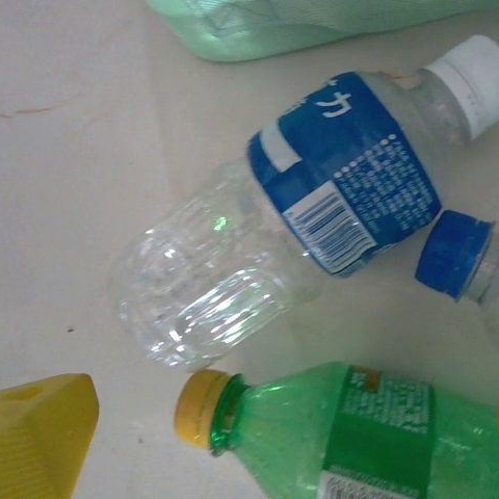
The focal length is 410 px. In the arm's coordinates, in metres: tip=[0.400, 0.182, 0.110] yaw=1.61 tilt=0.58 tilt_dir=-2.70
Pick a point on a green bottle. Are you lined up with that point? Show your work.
Green bottle: pixel (337, 430)
Spot straight below the gripper: (348, 336)
Offset right in the image ≈ 0.004 m
Offset up in the image ≈ -0.020 m
Image right, in the arm's axes = (cos(yaw), sin(yaw)) = (cos(1.61), sin(1.61)) = (-0.039, 0.999)
Image up, in the arm's axes = (-sin(yaw), cos(yaw)) = (-0.999, -0.039)
Move = offset right × image right + offset up × image up = 0.004 × (-0.039, 0.999) + (-0.020) × (-0.999, -0.039) = (0.020, 0.005) m
New position = tip + move = (0.400, 0.182) + (0.020, 0.005) = (0.420, 0.187) m
Length of the move = √(0.020² + 0.005²) = 0.021 m
Lined up (within 0.02 m)? 0.021 ≥ 0.02, so no
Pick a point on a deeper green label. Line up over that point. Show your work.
Deeper green label: pixel (381, 439)
Spot straight below the gripper: (348, 336)
Offset right in the image ≈ 0.017 m
Offset up in the image ≈ -0.022 m
Image right, in the arm's axes = (cos(yaw), sin(yaw)) = (cos(1.61), sin(1.61)) = (-0.039, 0.999)
Image up, in the arm's axes = (-sin(yaw), cos(yaw)) = (-0.999, -0.039)
Move = offset right × image right + offset up × image up = 0.017 × (-0.039, 0.999) + (-0.022) × (-0.999, -0.039) = (0.021, 0.018) m
New position = tip + move = (0.400, 0.182) + (0.021, 0.018) = (0.421, 0.200) m
Length of the move = √(0.021² + 0.018²) = 0.028 m
Already lined up (within 0.02 m)? 0.028 ≥ 0.02, so no
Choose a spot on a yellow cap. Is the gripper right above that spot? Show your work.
Yellow cap: pixel (198, 400)
Spot straight below the gripper: (348, 336)
Offset right in the image ≈ -0.050 m
Offset up in the image ≈ -0.019 m
Image right, in the arm's axes = (cos(yaw), sin(yaw)) = (cos(1.61), sin(1.61)) = (-0.039, 0.999)
Image up, in the arm's axes = (-sin(yaw), cos(yaw)) = (-0.999, -0.039)
Move = offset right × image right + offset up × image up = -0.050 × (-0.039, 0.999) + (-0.019) × (-0.999, -0.039) = (0.021, -0.049) m
New position = tip + move = (0.400, 0.182) + (0.021, -0.049) = (0.421, 0.133) m
Length of the move = √(0.021² + (-0.049)²) = 0.053 m
Lined up (within 0.02 m)? 0.053 ≥ 0.02, so no
